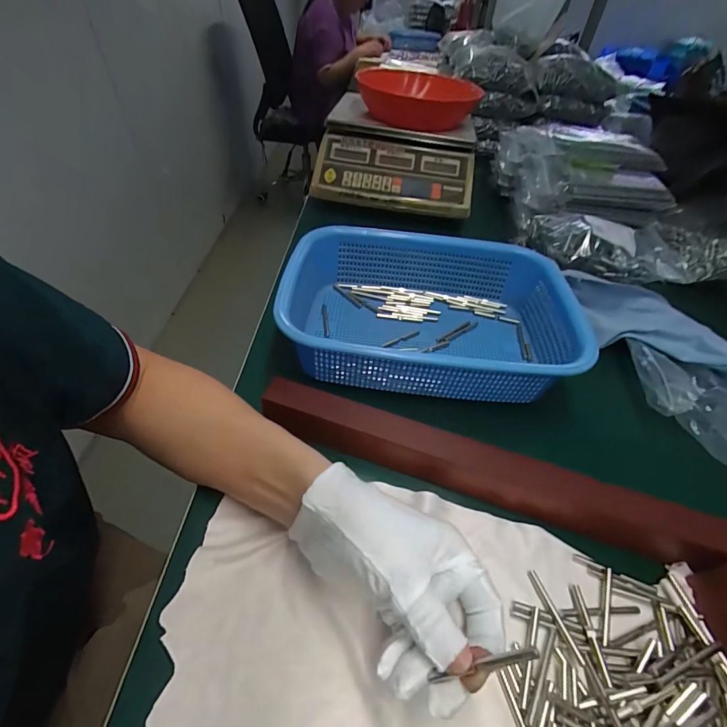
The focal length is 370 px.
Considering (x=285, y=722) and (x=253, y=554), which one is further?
(x=253, y=554)

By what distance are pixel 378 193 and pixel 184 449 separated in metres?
0.48

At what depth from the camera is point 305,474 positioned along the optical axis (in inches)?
8.74

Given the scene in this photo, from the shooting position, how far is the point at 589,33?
115.1cm

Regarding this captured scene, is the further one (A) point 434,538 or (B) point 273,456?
(B) point 273,456

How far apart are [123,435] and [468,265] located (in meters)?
0.40

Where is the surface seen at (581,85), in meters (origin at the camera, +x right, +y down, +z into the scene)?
(0.454, -0.577, 0.768)

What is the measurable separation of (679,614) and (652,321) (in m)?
0.34

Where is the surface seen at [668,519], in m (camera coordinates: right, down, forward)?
(0.208, 0.106, 0.252)

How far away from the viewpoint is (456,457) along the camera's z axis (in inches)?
10.82

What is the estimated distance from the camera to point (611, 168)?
0.54 metres

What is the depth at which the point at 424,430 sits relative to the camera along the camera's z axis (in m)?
0.29

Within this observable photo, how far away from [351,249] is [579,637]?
0.40 metres

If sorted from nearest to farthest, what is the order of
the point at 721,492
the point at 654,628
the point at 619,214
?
the point at 654,628 → the point at 721,492 → the point at 619,214

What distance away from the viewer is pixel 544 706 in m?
0.20

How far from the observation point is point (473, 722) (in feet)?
0.68

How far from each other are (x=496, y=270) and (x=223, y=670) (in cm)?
44.3

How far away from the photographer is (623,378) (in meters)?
0.41

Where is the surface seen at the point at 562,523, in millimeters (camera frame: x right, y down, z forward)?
(150, 121, 279)

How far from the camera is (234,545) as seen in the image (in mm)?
251

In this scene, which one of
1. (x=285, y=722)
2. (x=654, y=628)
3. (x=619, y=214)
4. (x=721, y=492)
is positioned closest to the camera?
(x=285, y=722)

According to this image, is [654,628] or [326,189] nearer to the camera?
[654,628]

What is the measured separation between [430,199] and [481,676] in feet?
1.90
